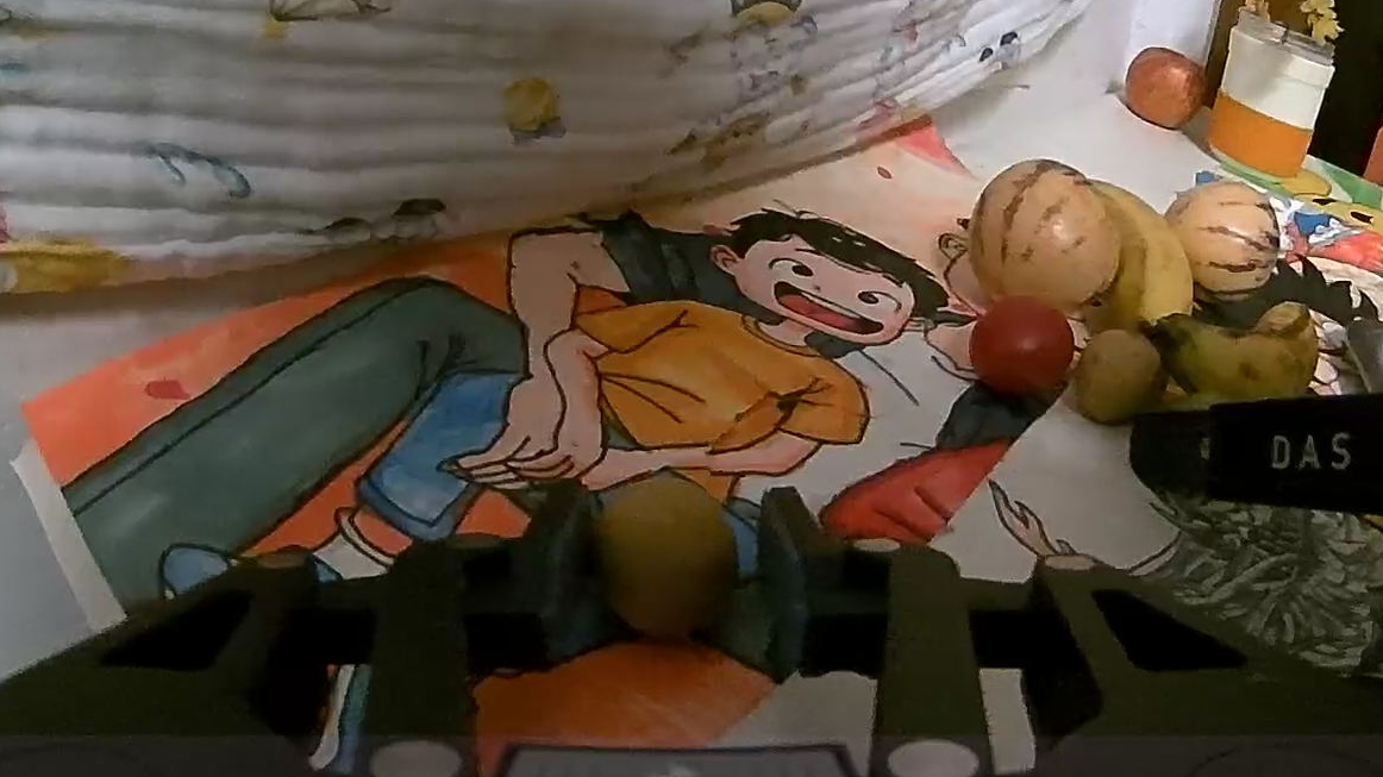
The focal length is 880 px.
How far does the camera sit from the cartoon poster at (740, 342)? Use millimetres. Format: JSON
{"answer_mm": 237}
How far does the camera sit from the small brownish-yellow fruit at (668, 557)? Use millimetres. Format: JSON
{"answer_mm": 138}
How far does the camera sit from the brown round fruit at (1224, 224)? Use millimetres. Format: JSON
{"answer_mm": 291}
